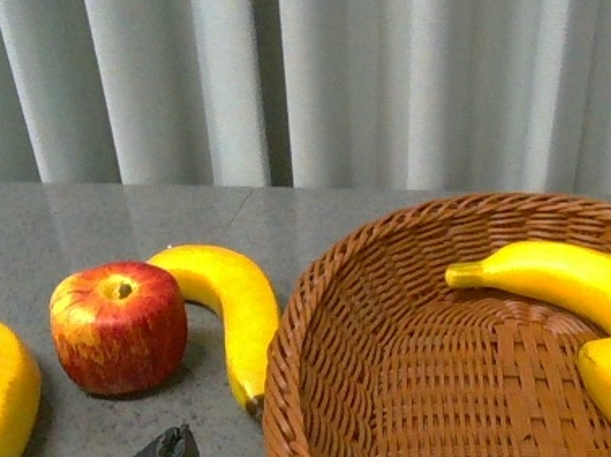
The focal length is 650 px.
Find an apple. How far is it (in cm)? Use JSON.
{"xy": [117, 311], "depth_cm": 33.7}
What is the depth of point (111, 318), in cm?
33.4
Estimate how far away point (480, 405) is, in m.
0.33
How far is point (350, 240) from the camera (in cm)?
37.8
